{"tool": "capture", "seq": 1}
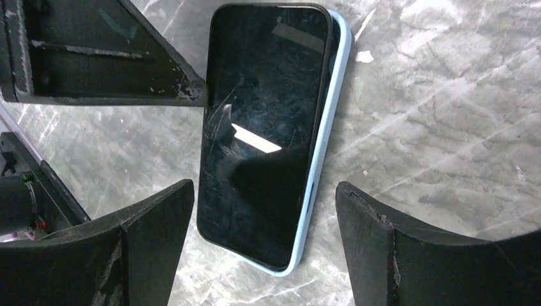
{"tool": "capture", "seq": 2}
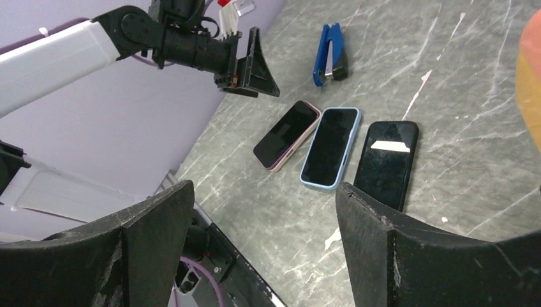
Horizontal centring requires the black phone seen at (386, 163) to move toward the left.
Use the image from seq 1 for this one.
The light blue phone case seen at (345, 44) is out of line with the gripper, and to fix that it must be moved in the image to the left.
